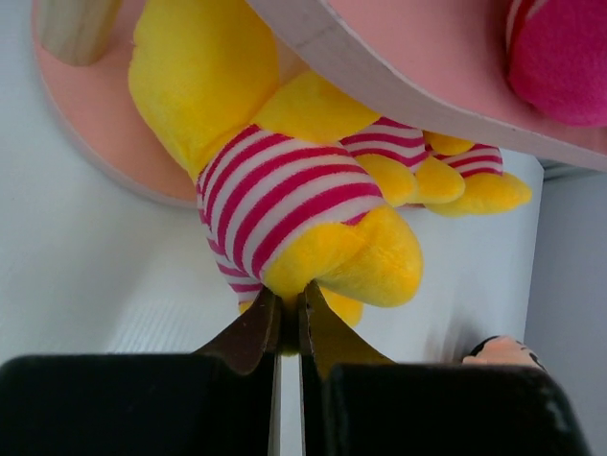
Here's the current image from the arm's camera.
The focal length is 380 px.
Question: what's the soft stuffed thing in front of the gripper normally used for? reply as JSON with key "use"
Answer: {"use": "playing with or cuddling"}

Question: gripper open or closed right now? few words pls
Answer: closed, or nearly so

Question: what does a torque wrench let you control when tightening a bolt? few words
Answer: how much torque is applied

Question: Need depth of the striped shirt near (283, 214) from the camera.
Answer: roughly 11.9 cm

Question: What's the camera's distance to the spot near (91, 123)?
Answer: roughly 19.9 cm

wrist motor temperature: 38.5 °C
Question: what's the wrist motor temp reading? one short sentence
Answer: The wrist motor is at 38.5 °C.

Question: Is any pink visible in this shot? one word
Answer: Yes

